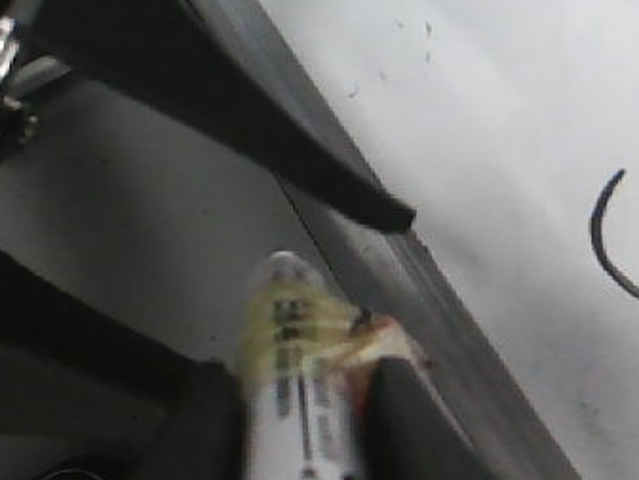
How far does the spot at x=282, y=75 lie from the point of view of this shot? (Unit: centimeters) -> 28.3
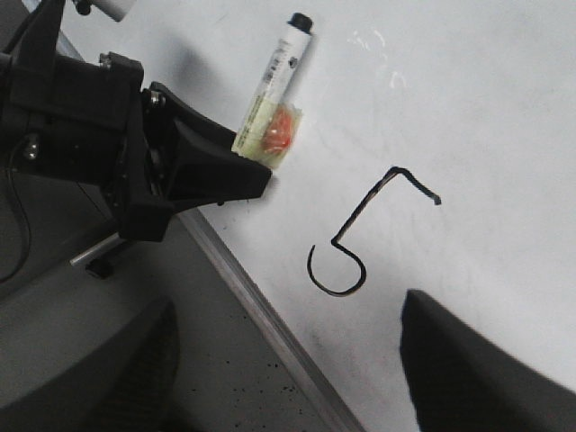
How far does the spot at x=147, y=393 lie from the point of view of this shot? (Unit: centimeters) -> 9.1
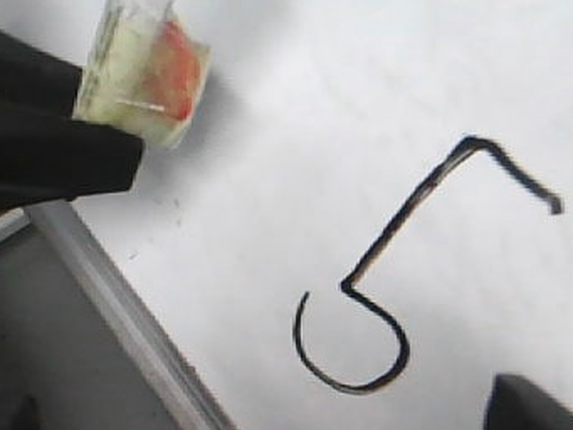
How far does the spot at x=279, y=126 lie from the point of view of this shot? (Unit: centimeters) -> 27.1
